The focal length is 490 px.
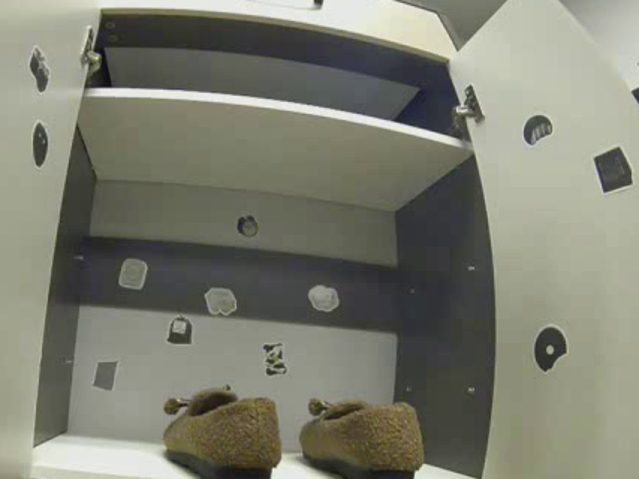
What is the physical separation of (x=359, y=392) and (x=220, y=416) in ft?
1.405

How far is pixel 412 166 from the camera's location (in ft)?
2.245

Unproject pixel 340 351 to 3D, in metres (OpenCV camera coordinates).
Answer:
(0.038, 0.202, 0.773)

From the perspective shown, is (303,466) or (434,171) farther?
(434,171)

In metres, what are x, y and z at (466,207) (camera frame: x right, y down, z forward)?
(0.210, -0.061, 0.664)

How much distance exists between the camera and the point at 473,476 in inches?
20.34

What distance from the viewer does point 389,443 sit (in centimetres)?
40.9

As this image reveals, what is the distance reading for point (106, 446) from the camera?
1.626ft

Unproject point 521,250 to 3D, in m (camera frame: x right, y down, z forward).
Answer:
(0.239, -0.002, 0.531)

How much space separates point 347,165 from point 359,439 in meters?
0.424

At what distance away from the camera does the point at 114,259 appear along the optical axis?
0.698m

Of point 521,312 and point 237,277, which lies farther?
point 237,277

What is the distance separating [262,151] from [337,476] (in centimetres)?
47.3

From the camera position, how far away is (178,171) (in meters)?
0.710

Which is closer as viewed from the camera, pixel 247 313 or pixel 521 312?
pixel 521 312

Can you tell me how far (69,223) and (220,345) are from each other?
317mm

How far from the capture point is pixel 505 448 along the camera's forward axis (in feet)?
1.555

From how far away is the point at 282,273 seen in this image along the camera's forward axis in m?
0.777

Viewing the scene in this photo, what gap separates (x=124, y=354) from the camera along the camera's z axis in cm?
66.0

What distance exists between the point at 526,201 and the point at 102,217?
2.001 ft

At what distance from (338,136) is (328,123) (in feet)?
0.108
